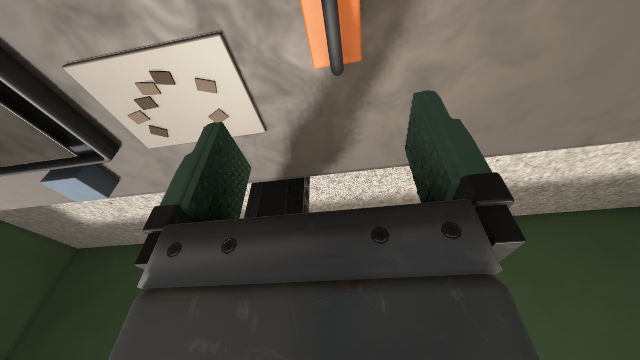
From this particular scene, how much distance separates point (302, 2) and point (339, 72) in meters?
0.078

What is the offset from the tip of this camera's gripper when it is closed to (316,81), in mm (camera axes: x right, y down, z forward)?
(-4, -110, 190)

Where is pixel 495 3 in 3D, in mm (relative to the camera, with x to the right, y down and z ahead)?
(187, -188, 249)

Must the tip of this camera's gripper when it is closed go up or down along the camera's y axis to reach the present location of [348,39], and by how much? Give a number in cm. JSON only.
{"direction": "up", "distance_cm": 13.4}

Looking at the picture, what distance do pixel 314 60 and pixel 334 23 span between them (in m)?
0.079

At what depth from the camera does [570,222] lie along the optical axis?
1986 millimetres

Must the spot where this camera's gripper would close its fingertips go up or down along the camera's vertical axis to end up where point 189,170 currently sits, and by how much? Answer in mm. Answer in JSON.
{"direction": "down", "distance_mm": 20}

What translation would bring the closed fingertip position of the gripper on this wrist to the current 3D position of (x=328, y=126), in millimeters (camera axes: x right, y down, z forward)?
(14, -63, 253)

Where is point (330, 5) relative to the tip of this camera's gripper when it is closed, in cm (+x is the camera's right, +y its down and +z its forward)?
(0.9, -12.2, 6.7)

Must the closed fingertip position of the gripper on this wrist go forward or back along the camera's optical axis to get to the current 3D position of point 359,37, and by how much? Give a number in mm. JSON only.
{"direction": "forward", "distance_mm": 134}

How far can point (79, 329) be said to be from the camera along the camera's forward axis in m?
2.179

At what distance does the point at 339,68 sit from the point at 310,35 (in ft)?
0.199

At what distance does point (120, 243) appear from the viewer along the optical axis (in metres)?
2.638

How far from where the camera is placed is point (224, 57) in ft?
0.940

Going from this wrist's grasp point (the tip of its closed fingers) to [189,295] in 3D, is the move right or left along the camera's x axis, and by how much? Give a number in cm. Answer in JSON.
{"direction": "left", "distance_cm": 3.3}

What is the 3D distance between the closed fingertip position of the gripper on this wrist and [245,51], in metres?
0.227

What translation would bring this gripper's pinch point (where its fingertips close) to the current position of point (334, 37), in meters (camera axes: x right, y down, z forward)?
(0.014, -0.107, 0.086)

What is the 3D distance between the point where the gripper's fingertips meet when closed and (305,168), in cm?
33.9

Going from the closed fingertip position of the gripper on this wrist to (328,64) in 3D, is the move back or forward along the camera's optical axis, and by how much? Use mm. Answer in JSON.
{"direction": "forward", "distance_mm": 158}

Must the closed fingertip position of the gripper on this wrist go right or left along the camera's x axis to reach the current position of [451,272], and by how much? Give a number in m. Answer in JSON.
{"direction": "right", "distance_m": 0.031}
